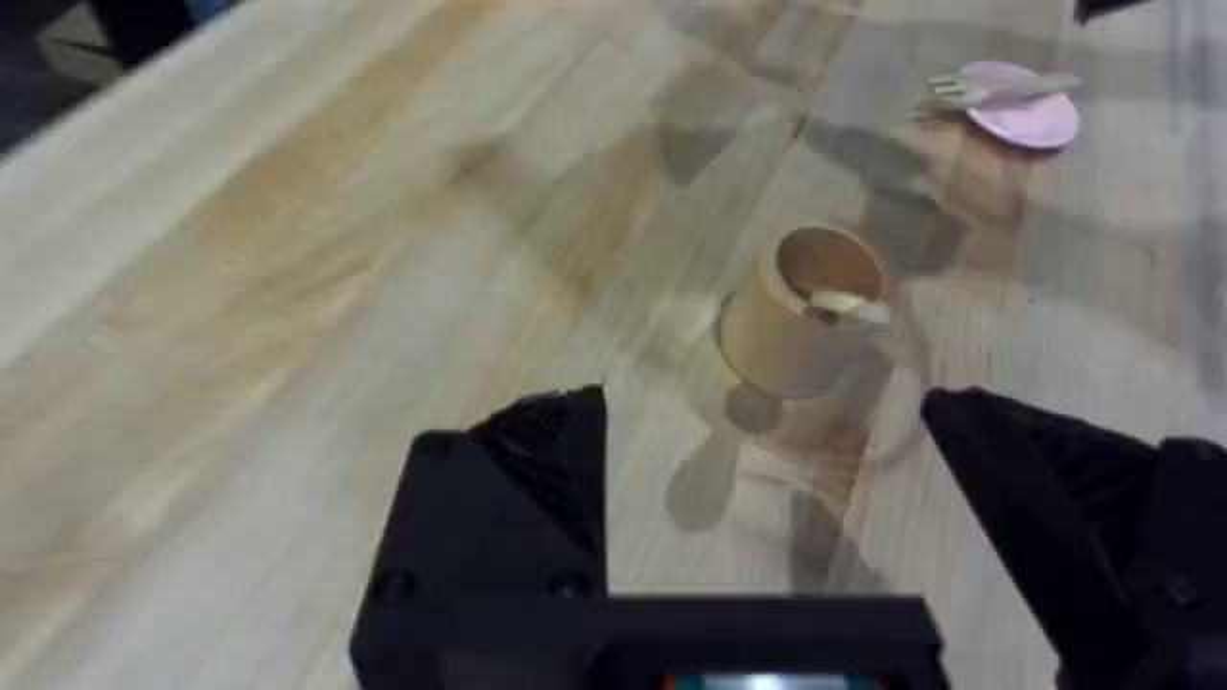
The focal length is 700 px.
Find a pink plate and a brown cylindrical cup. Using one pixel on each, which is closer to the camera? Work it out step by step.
Pink plate: pixel (1038, 123), depth ≈ 44.0 cm
Brown cylindrical cup: pixel (787, 345), depth ≈ 28.7 cm
Compare the depths: 28.7 < 44.0
Answer: brown cylindrical cup
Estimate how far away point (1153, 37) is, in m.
0.531
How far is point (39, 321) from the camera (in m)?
0.286
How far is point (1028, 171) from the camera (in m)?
0.423
